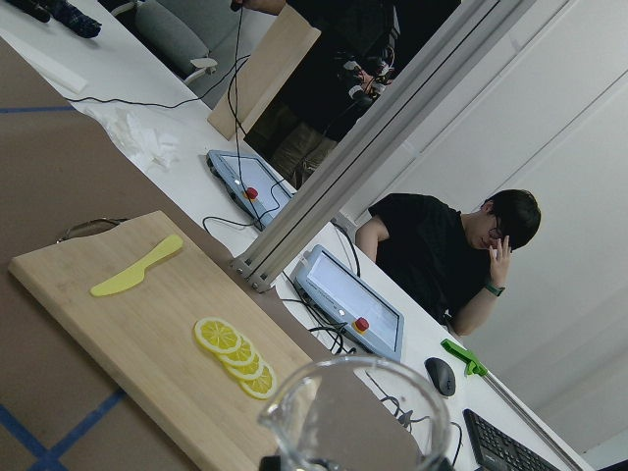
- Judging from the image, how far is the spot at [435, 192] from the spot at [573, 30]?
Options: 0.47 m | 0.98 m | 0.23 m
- 0.98 m
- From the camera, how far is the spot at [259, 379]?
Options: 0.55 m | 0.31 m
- 0.55 m
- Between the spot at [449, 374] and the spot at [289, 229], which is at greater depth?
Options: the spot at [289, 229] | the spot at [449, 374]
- the spot at [449, 374]
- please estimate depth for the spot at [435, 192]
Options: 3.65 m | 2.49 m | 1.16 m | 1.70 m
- 2.49 m
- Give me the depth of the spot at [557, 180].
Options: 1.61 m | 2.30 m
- 2.30 m
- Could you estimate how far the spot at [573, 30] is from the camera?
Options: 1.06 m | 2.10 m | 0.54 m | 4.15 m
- 2.10 m
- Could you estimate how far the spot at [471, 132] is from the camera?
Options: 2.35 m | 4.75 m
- 2.35 m
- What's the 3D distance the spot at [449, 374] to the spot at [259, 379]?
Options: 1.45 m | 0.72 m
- 0.72 m
